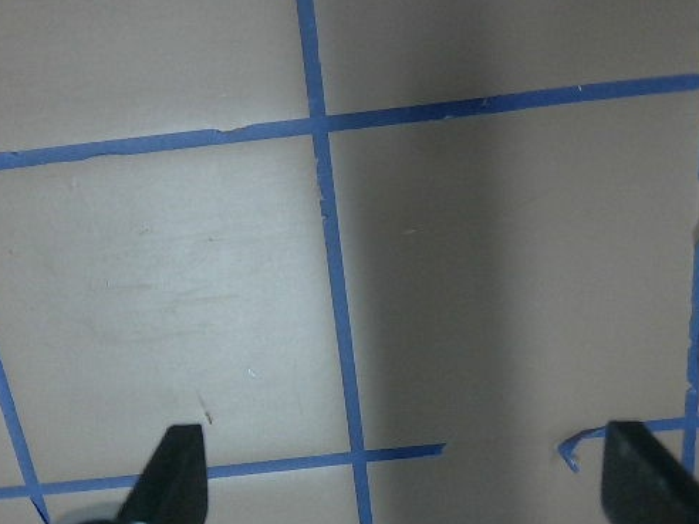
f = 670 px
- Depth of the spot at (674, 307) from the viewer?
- about 44.1 cm
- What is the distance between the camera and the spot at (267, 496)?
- about 48.3 cm
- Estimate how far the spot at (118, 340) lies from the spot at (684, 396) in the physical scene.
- about 39.2 cm
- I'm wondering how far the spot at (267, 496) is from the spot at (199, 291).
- about 16.3 cm
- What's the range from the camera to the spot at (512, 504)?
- about 48.7 cm
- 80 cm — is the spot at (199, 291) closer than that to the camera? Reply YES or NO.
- YES
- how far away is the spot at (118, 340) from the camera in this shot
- about 44.6 cm
